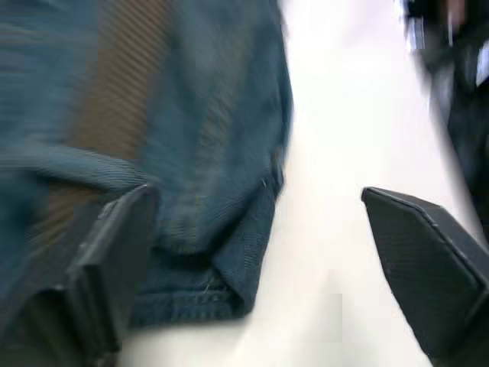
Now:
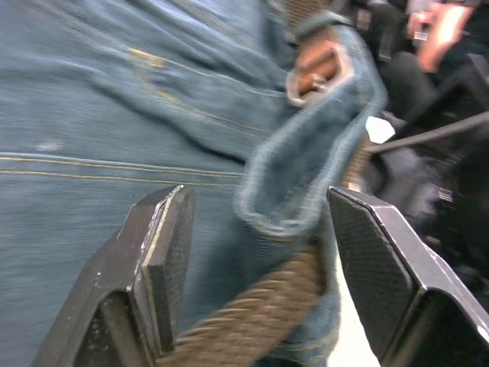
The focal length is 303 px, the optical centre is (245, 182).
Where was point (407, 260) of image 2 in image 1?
on the gripper
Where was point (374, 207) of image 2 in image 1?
on the gripper
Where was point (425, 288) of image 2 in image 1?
on the gripper
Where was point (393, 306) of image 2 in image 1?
on the gripper
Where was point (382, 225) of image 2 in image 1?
on the gripper
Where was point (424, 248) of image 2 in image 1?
on the gripper
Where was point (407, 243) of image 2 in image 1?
on the gripper
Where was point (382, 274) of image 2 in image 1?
on the gripper
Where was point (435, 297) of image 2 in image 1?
on the gripper
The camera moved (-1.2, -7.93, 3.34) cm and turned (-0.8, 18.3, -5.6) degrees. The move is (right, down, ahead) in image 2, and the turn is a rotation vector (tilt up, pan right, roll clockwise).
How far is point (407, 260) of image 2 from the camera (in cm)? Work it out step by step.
Same point in image 1: it moves with the camera, so can't triangulate
Depth by eye: about 6.2 cm
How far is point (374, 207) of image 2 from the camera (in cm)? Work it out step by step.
Same point in image 1: it moves with the camera, so can't triangulate
Depth by eye: about 7.7 cm
